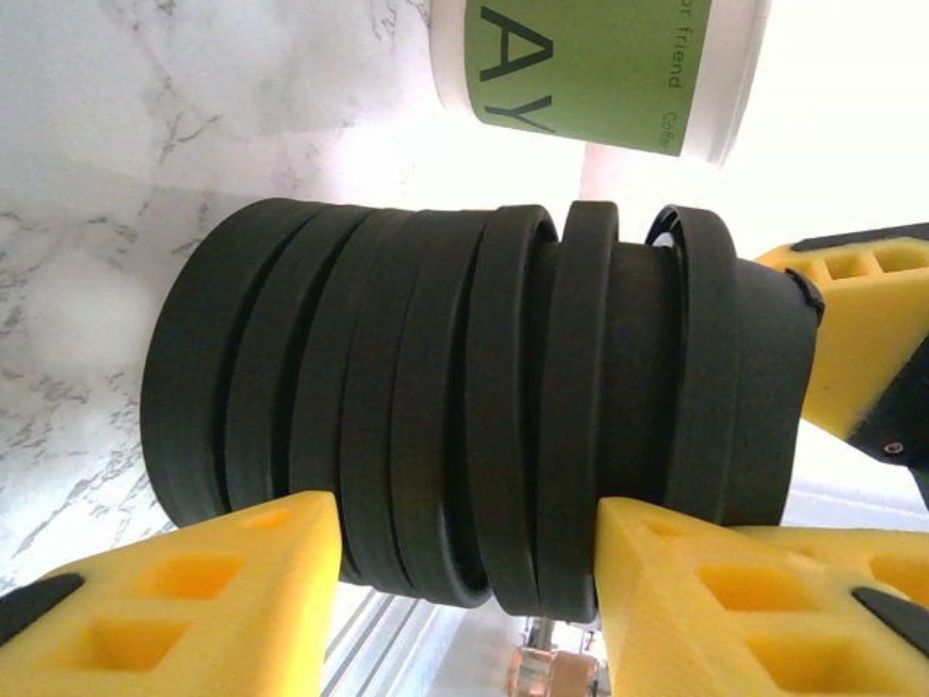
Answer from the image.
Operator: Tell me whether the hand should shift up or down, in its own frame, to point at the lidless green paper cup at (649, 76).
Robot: up
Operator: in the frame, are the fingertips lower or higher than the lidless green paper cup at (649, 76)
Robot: Lower
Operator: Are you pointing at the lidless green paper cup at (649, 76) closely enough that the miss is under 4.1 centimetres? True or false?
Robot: False
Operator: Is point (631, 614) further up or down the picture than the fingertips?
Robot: Down
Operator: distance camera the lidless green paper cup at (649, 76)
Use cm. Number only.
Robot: 18.3
